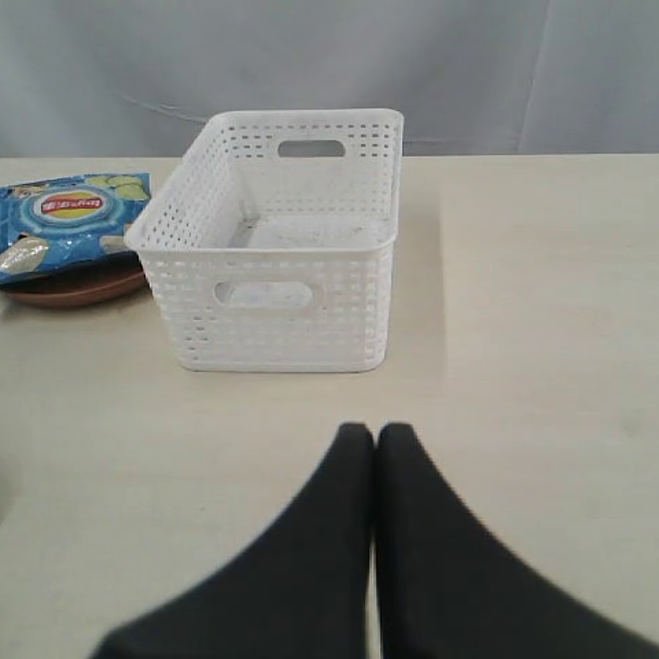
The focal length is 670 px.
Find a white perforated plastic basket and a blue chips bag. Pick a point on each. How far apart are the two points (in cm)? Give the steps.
White perforated plastic basket: pixel (286, 273), depth: about 34.9 cm
Blue chips bag: pixel (54, 225), depth: about 47.9 cm
Offset across the image: about 18.1 cm
Depth offset = 47.9 - 34.9 = 13.0 cm
Total distance = sqrt(offset across the image^2 + depth offset^2) = sqrt(18.1^2 + 13.0^2) = 22.3 cm
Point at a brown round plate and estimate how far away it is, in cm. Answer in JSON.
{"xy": [100, 282], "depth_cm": 48.2}
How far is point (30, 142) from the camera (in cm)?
98.9
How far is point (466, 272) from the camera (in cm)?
48.9
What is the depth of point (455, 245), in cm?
52.3
